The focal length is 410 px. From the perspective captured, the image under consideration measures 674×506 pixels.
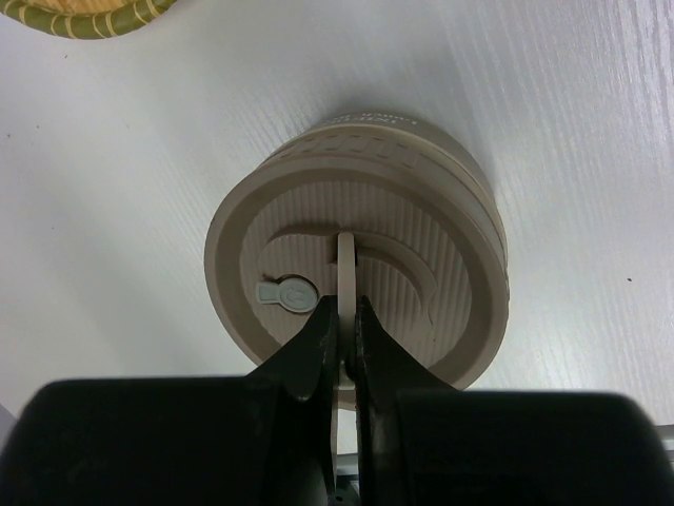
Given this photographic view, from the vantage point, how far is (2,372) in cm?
38.9

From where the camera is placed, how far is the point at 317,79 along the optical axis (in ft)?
0.60

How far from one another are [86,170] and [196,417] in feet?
0.85

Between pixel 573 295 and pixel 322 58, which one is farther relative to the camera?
pixel 573 295

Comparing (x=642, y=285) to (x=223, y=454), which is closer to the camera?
(x=223, y=454)

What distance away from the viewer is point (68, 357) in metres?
0.35

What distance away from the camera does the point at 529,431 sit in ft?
0.10

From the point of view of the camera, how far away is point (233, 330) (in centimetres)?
16.6

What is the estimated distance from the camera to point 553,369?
23.0 centimetres

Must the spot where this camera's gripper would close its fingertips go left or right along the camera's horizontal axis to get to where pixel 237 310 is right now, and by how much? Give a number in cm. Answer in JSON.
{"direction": "left", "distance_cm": 4.3}

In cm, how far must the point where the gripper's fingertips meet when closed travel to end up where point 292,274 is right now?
2.2

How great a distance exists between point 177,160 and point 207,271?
9.5 centimetres

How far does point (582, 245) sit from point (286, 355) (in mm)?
162

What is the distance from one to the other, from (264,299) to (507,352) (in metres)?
0.15

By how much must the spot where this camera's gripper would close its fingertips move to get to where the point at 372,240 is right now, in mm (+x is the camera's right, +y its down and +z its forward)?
(9, -23, -11)

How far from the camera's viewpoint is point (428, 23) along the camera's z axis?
0.16m

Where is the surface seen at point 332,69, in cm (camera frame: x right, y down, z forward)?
(-0.4, -8.1, 18.0)

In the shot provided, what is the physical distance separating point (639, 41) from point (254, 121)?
16.1 cm

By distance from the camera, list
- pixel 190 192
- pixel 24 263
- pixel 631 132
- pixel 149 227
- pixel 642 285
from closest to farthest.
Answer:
pixel 631 132 < pixel 642 285 < pixel 190 192 < pixel 149 227 < pixel 24 263

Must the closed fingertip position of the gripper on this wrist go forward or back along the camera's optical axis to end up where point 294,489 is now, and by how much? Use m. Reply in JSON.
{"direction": "back", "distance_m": 0.099}

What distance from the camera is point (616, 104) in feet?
0.53

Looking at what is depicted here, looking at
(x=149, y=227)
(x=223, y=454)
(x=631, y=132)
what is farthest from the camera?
(x=149, y=227)

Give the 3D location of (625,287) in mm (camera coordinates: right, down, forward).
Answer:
(136, 16, 196)

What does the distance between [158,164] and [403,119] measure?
139mm

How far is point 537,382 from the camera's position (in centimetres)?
23.7

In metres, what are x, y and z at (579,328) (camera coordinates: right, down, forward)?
(0.124, 0.039, 0.213)

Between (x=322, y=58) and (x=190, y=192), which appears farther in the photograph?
(x=190, y=192)
